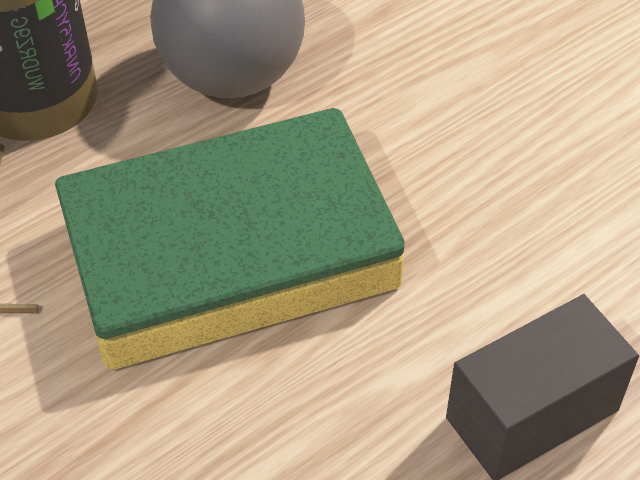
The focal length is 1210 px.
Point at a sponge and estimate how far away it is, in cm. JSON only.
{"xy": [228, 236], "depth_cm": 39.0}
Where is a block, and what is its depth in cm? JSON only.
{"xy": [539, 386], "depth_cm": 34.6}
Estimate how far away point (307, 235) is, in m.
0.390
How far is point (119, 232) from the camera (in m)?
0.391
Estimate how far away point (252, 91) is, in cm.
44.4
